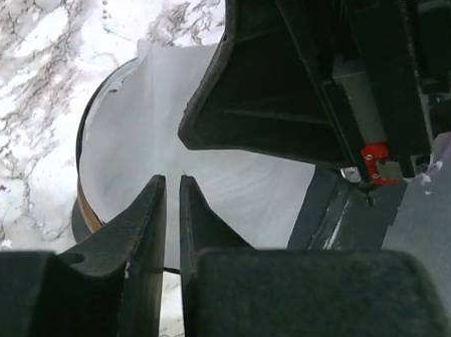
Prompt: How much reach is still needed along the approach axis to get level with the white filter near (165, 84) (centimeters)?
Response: 5.0 centimeters

